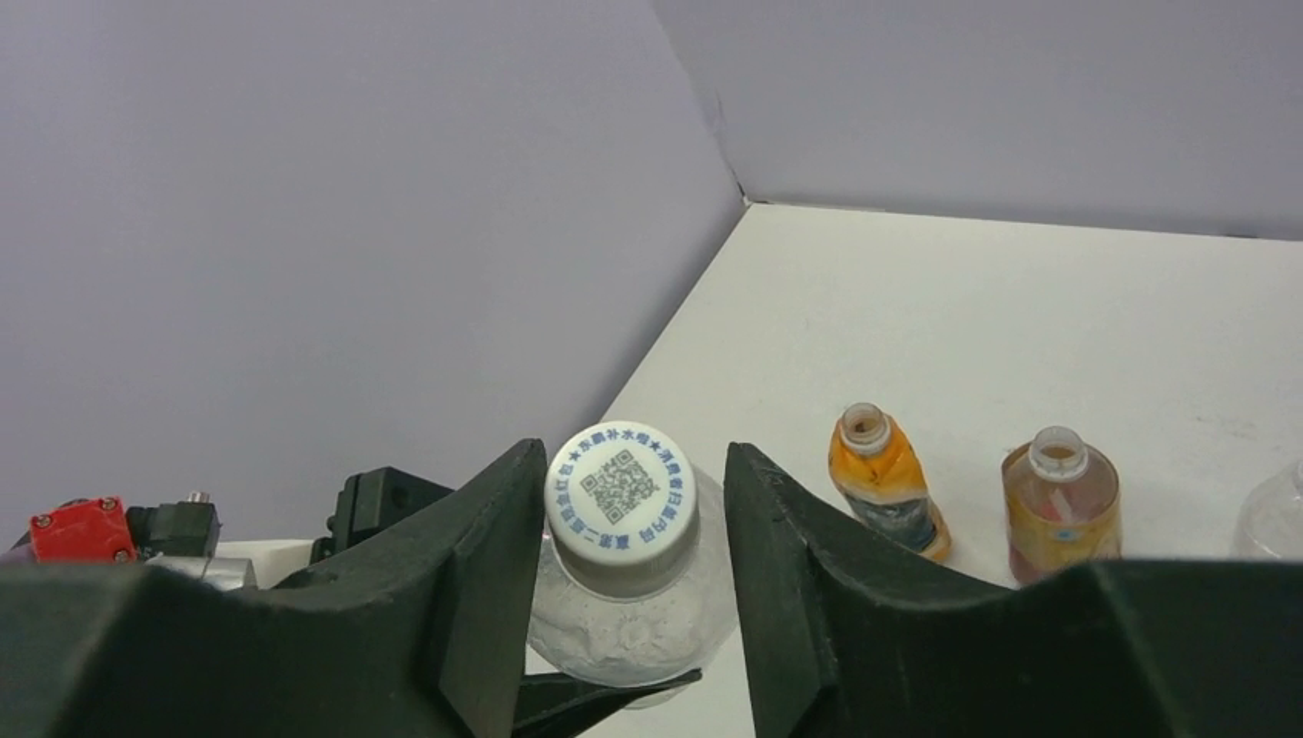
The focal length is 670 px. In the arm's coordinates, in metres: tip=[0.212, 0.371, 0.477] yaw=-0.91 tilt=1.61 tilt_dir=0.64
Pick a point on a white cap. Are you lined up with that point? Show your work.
White cap: at (621, 480)
Where the gripper would land, going straight down: (633, 449)
Gap right in the image ≈ 0.004 m
Gap up in the image ≈ -0.016 m
Image right, in the arm's axes = (cos(yaw), sin(yaw)) = (cos(-0.91), sin(-0.91)) = (0.614, -0.790)
Image up, in the arm's axes = (-sin(yaw), cos(yaw)) = (0.790, 0.614)
Move = gap right · image right + gap up · image up = 0.004 · (0.614, -0.790) + (-0.016) · (0.790, 0.614) = (-0.010, -0.013) m
Goal = tip + move = (0.212, 0.371) + (-0.010, -0.013) = (0.202, 0.358) m
Distance to move = √((-0.010)² + (-0.013)²) = 0.016 m
Lined up (within 0.02 m)? 0.016 < 0.02, so yes
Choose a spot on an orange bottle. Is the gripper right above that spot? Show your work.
Orange bottle: at (875, 469)
Where the gripper would land, going straight down: (633, 449)
Gap right in the image ≈ 0.024 m
Gap up in the image ≈ 0.156 m (as if seen from straight overhead; perspective puts the point's pixel below the landing spot)
Image right, in the arm's axes = (cos(yaw), sin(yaw)) = (cos(-0.91), sin(-0.91)) = (0.614, -0.790)
Image up, in the arm's axes = (-sin(yaw), cos(yaw)) = (0.790, 0.614)
Move = gap right · image right + gap up · image up = 0.024 · (0.614, -0.790) + 0.156 · (0.790, 0.614) = (0.138, 0.077) m
Goal = tip + move = (0.212, 0.371) + (0.138, 0.077) = (0.350, 0.448) m
Distance to move = √(0.138² + 0.077²) = 0.158 m
Lined up (within 0.02 m)? 0.158 ≥ 0.02, so no
